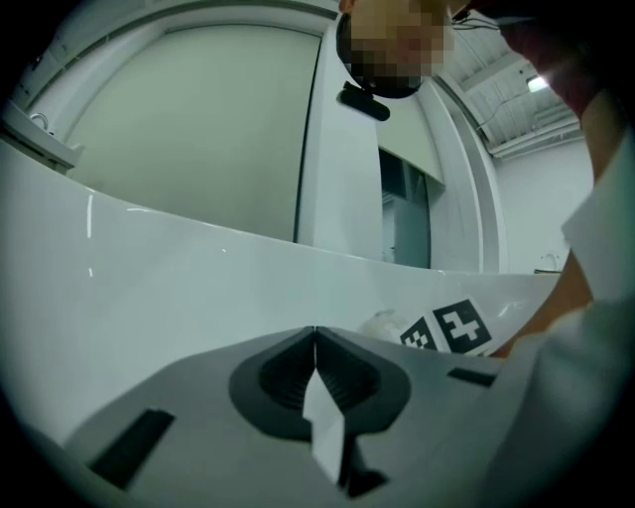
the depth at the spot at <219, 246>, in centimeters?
Around 22 centimeters

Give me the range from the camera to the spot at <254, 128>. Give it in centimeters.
Around 42 centimeters

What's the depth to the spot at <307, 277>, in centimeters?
Around 26 centimeters

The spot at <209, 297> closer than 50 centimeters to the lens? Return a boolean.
True

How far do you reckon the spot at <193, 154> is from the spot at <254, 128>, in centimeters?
Around 23 centimeters

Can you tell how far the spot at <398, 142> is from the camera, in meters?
Around 0.65 meters

